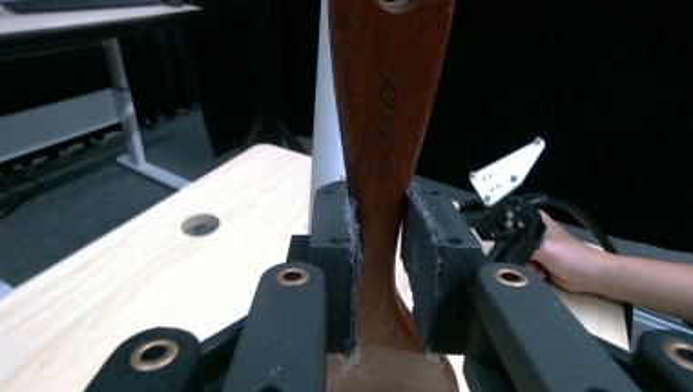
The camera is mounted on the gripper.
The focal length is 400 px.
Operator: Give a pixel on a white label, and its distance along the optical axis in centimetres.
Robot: No white label in this image
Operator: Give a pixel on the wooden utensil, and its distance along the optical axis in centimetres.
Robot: [385, 154], 9cm
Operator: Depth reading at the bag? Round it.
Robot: Not visible
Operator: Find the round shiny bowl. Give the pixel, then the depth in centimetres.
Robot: Round shiny bowl not found
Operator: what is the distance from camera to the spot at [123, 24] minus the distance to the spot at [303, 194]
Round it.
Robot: About 45cm
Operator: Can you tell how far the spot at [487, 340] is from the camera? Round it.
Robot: About 7cm
